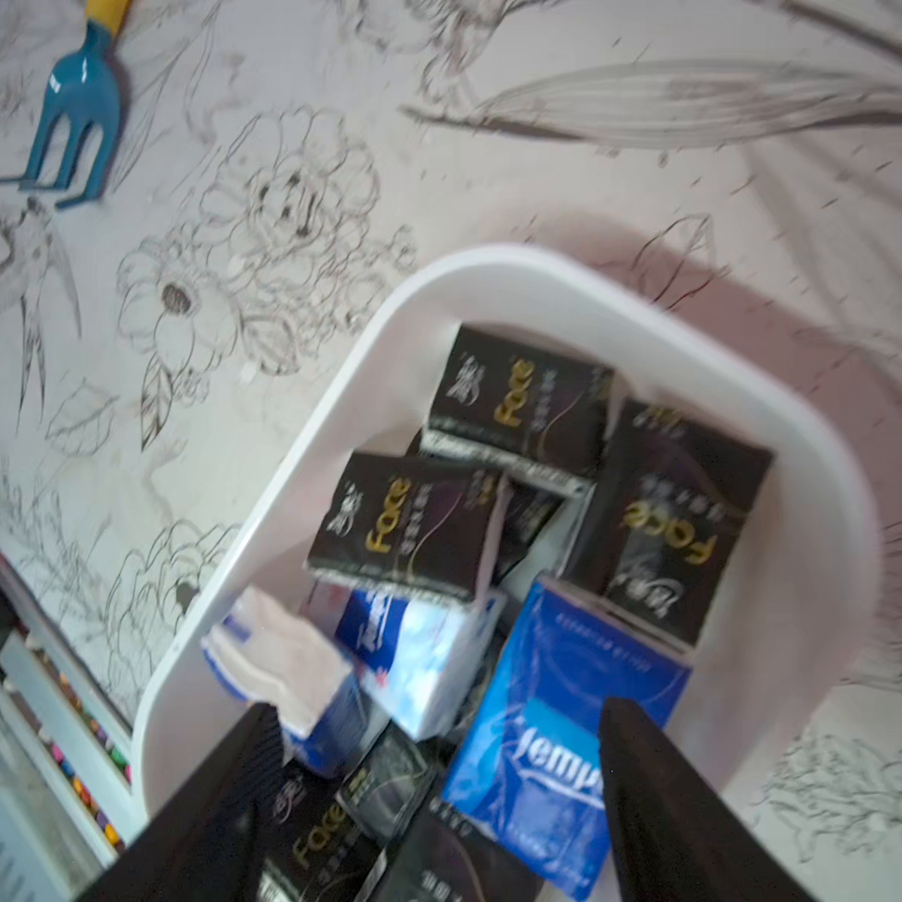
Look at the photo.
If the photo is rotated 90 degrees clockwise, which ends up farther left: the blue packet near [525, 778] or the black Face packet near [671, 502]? the blue packet
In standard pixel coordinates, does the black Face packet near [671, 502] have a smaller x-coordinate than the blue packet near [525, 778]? no
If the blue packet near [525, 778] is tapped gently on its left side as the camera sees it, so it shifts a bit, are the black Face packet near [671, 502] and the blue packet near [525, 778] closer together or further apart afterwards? closer together
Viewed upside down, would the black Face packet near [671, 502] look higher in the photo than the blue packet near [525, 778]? no
